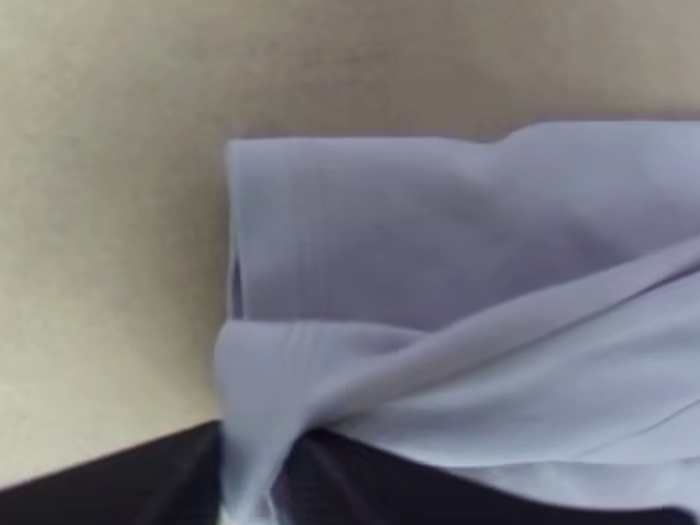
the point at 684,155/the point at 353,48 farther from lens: the point at 684,155
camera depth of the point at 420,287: 144 millimetres
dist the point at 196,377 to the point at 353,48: 95 millimetres
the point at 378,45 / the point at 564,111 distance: 61 millimetres
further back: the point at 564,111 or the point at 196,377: the point at 564,111
